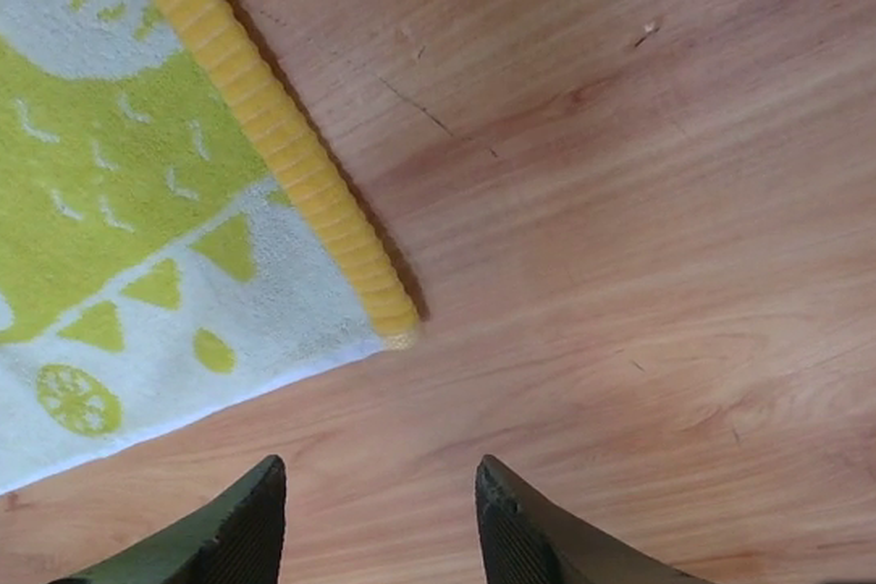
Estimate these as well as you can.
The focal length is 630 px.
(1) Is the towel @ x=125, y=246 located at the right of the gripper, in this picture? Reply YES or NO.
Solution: NO
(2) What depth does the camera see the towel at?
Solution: Approximately 176 millimeters
